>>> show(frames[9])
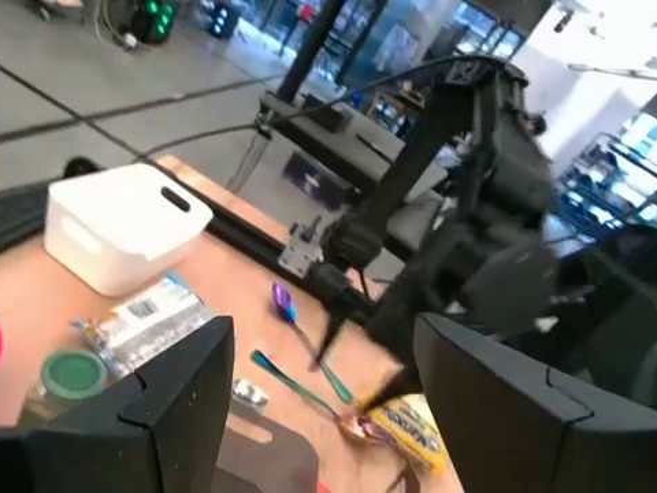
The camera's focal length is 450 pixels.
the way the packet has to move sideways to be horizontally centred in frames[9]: right.
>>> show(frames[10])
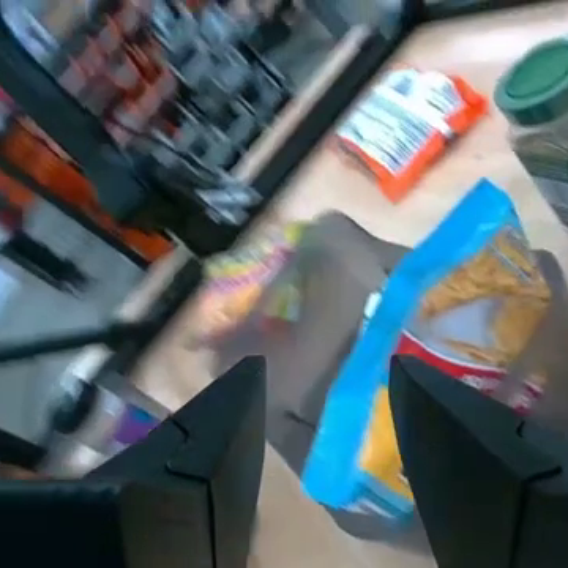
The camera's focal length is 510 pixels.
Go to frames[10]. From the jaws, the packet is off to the right as seen in the photo.
